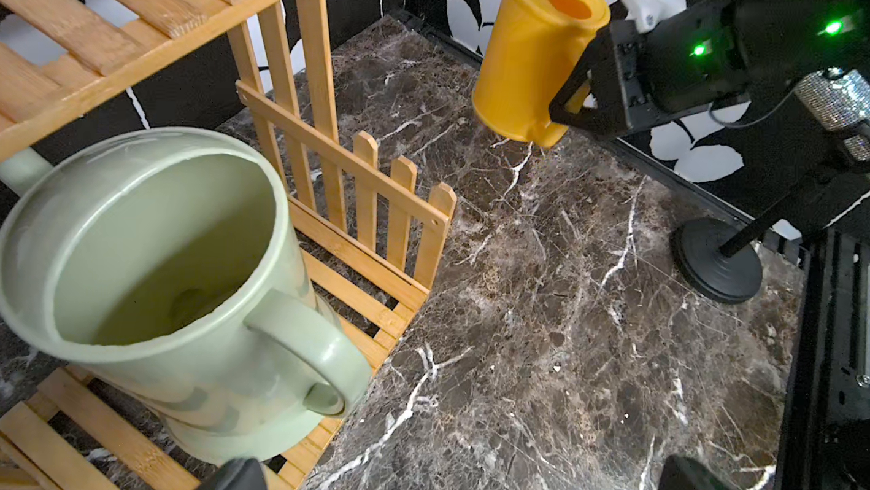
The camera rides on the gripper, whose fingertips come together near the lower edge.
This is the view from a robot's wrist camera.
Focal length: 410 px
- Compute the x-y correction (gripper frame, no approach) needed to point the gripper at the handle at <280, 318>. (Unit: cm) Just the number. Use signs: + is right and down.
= -7.8, 2.1
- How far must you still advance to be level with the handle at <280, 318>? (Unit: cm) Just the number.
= 8.4
